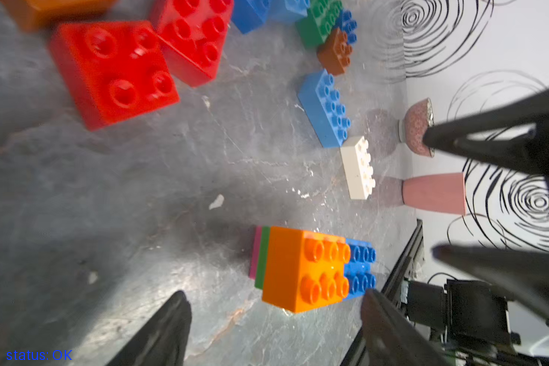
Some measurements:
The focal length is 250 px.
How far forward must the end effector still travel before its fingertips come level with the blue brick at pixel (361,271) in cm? Something like 5.3 centimeters.
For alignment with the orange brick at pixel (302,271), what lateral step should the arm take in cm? Close to 1.3 centimeters right.
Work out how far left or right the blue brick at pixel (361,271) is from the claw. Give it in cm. Around 5.8 centimeters right.
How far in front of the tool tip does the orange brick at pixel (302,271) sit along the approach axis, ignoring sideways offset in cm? Close to 1.4 centimeters.
